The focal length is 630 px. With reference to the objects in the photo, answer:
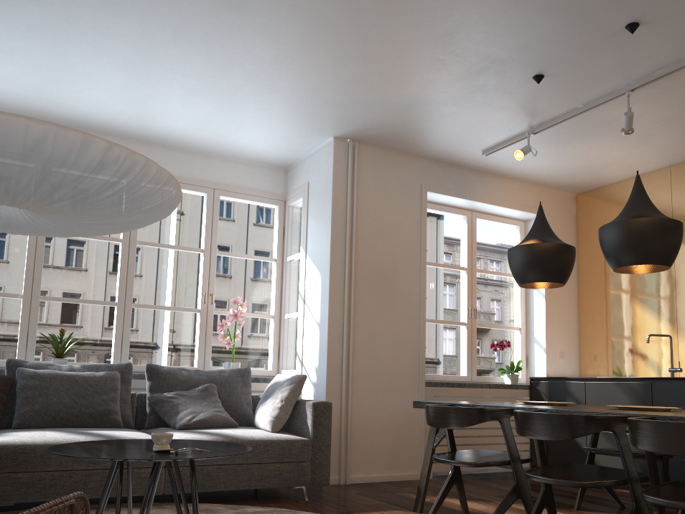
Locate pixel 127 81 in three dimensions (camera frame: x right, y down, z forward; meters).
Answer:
(-1.48, -1.20, 4.46)

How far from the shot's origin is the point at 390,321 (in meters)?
5.29

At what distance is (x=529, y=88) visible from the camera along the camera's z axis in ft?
14.4

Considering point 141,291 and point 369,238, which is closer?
point 369,238

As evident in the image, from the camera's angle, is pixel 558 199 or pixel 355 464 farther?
pixel 558 199

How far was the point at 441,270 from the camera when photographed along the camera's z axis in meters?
54.5

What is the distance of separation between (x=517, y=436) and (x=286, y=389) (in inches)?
101

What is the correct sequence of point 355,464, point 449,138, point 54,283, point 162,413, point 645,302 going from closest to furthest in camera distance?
point 162,413, point 355,464, point 449,138, point 645,302, point 54,283

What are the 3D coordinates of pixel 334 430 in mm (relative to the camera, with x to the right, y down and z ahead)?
(-65, 1353, 4877)

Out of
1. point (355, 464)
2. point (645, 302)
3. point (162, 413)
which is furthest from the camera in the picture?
point (645, 302)

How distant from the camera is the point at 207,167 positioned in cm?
575

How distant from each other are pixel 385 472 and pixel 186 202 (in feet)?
176

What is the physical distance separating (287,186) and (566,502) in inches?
143

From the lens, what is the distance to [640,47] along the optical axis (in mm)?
3828

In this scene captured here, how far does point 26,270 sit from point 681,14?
469cm

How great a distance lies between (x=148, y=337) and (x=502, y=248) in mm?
34334

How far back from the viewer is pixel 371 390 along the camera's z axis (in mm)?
5095

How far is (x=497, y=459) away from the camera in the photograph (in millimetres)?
3252

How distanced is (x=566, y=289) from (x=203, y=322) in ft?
11.7

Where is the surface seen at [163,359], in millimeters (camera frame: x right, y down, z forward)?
(-7761, 4436, 27325)

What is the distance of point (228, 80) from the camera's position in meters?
4.39

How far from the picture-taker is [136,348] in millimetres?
55320

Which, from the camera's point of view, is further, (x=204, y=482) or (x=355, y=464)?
(x=355, y=464)
